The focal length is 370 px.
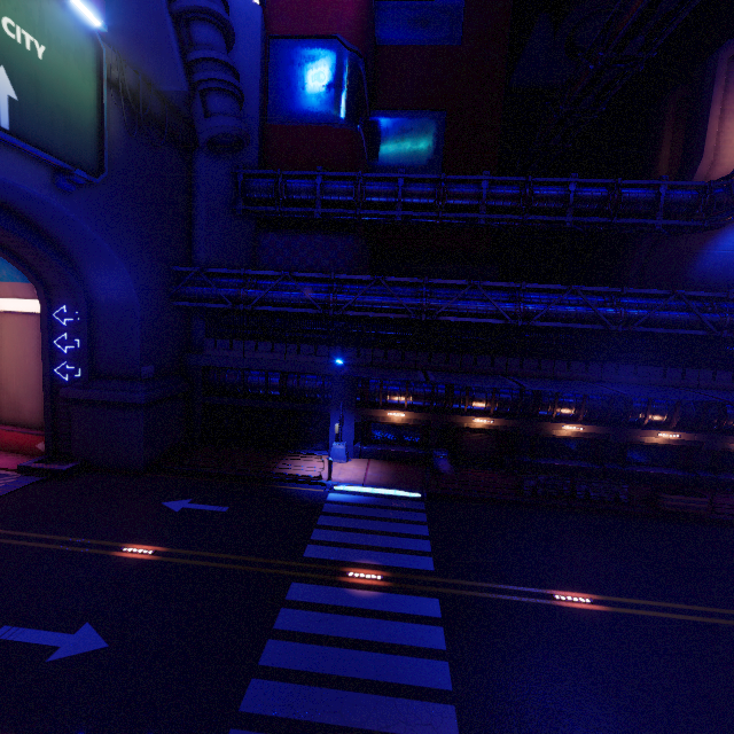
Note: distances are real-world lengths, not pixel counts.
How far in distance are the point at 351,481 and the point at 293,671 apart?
409 inches

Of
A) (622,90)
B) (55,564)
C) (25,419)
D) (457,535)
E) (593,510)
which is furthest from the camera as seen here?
(622,90)

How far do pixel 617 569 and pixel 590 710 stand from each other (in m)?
6.50

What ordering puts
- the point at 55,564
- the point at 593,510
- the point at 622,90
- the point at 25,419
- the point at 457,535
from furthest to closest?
the point at 622,90, the point at 25,419, the point at 593,510, the point at 457,535, the point at 55,564

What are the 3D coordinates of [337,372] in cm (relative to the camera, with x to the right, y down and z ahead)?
(-172, 30, 2161)

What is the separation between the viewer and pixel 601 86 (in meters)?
23.2

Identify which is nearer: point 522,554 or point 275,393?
point 522,554

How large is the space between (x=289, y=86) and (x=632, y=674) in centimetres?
3252

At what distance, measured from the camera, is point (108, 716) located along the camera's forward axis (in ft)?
24.3

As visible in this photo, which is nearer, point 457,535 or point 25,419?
point 457,535

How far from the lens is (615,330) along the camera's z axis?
62.6 ft

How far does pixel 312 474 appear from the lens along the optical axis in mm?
19406

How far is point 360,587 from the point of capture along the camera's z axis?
11461 mm

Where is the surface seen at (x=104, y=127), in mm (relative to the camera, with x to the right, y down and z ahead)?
(-10438, -9524, 14617)

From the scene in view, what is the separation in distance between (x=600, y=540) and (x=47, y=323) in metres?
27.5

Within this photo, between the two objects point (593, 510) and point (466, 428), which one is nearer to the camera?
point (593, 510)

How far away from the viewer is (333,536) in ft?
46.5

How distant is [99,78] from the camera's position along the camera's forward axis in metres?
14.4

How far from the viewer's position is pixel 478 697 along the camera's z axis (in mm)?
8211

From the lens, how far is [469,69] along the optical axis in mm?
30281

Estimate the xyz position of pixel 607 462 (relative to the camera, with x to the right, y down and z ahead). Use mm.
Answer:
(13973, 5569, 21344)

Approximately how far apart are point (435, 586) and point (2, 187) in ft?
64.7

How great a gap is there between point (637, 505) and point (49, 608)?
75.7ft
